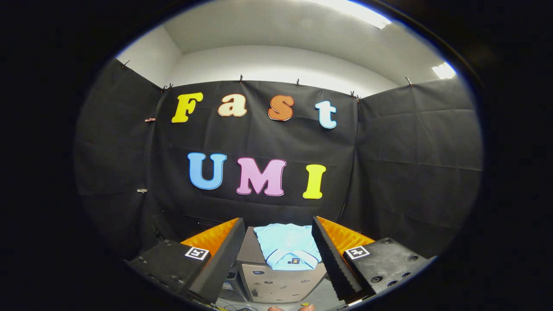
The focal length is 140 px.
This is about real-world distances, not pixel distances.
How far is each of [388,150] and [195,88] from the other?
5.459 ft

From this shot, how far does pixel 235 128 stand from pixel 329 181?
0.87m

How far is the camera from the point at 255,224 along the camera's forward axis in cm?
100.1

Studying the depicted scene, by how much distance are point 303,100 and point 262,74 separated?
476mm

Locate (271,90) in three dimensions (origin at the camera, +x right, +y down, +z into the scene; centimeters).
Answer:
(-7.1, -66.7, 102.7)

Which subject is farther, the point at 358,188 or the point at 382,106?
the point at 358,188

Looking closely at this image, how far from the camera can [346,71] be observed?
4.129 feet

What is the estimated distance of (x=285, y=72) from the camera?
108.6 centimetres

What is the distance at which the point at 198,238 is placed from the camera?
0.09m

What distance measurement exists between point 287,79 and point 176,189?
145.5 centimetres

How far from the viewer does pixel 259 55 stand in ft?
3.60

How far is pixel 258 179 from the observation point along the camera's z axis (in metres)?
1.03

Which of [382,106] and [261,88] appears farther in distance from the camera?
[261,88]

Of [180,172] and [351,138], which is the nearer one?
[180,172]

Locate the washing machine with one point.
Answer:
[281,283]

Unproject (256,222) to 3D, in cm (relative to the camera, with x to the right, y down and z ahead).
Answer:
(-18.6, 55.1, 100.4)

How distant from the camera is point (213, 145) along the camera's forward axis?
0.98m

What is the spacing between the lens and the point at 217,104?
3.209ft
